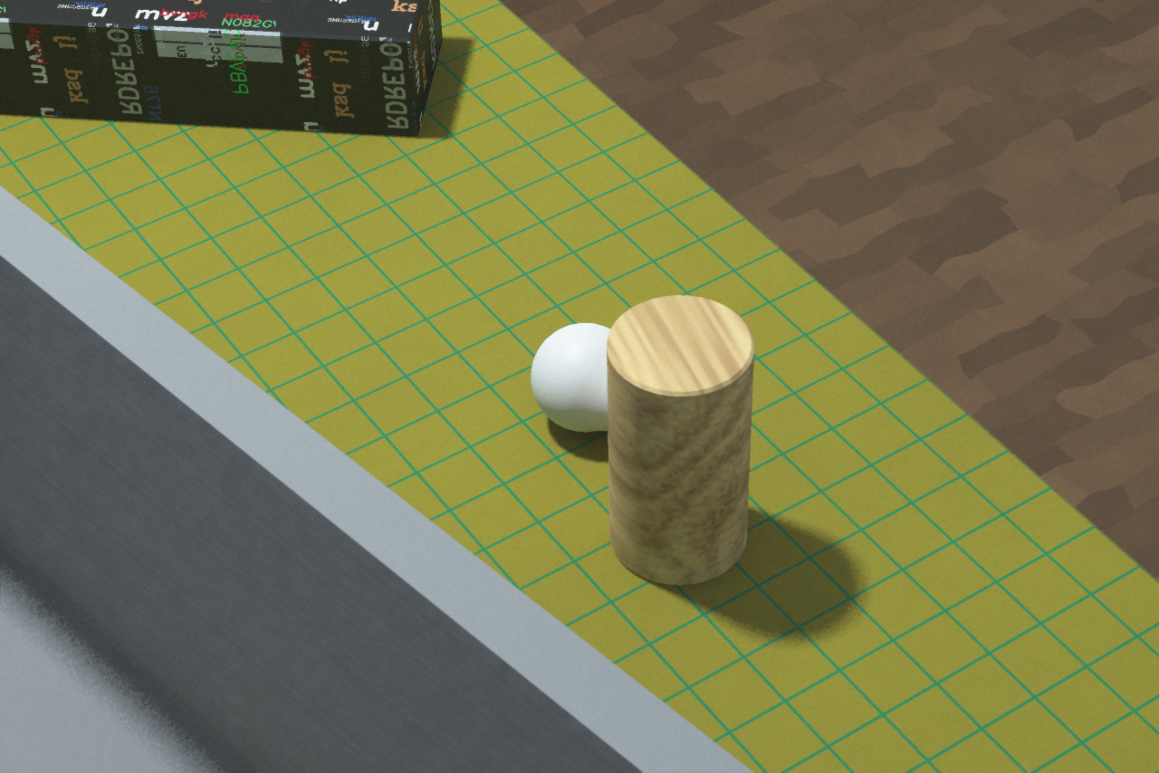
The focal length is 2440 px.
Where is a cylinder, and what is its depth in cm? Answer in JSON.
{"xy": [679, 437], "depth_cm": 55.5}
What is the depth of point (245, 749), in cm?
54.5
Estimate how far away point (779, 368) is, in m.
0.645
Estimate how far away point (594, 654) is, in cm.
42.1
